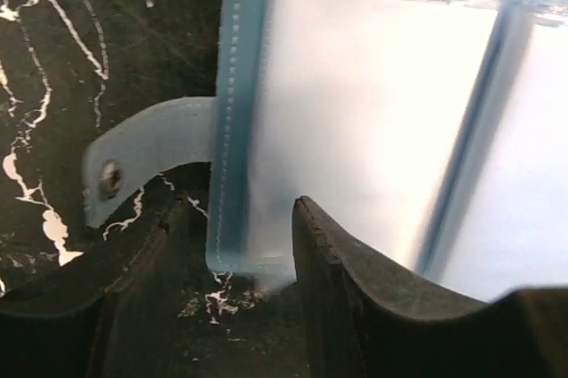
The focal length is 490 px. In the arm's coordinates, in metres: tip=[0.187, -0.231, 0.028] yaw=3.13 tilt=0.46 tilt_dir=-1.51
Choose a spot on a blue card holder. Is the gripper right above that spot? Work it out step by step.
Blue card holder: at (362, 114)
Spot straight below the gripper: (238, 194)
Error right in the picture: about 0.036 m
Error up in the picture: about 0.028 m
Picture right, in the arm's axes = (cos(yaw), sin(yaw)) = (cos(3.13), sin(3.13)) = (-1.000, 0.012)
Picture up, in the arm's axes = (-sin(yaw), cos(yaw)) = (-0.012, -1.000)
Move = error right * picture right + error up * picture up = 0.036 * (-1.000, 0.012) + 0.028 * (-0.012, -1.000) = (-0.036, -0.028) m
New position = tip + move = (0.187, -0.231) + (-0.036, -0.028) = (0.151, -0.259) m
Length of the move = sqrt((-0.036)^2 + (-0.028)^2) = 0.046 m
Lined up (within 0.02 m)? 0.046 >= 0.02, so no
